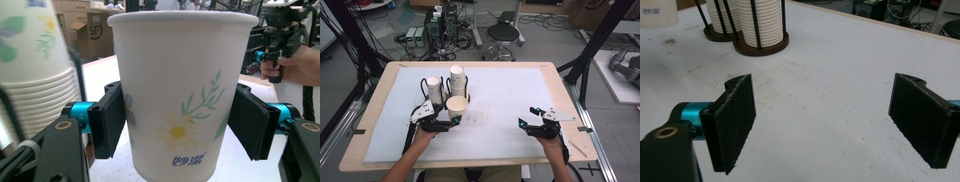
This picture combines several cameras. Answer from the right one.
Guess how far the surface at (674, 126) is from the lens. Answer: 0.069 m
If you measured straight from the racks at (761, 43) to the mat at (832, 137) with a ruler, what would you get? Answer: 0.218 m
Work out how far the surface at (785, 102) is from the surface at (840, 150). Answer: 0.096 m
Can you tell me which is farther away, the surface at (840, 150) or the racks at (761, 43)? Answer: the racks at (761, 43)
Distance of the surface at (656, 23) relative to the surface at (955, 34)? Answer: 1.121 m
